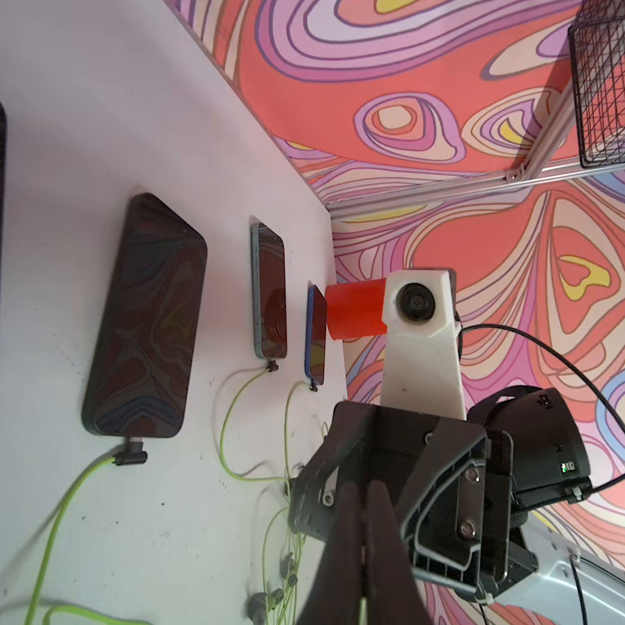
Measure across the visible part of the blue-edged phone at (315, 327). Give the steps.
Real size: about 15.1 cm
Endpoints: (313, 382), (318, 289)
Apparent size = sqrt((318 - 313)^2 + (382 - 289)^2) = 93 px
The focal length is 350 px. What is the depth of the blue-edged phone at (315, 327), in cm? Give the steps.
Distance = focal length * real size / apparent size = 350 * 15.1 / 93 = 56.8 cm
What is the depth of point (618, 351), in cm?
71.2
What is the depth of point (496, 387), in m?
0.751
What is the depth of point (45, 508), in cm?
16.2
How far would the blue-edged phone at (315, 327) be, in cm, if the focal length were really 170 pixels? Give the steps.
Distance = focal length * real size / apparent size = 170 * 15.1 / 93 = 27.6 cm
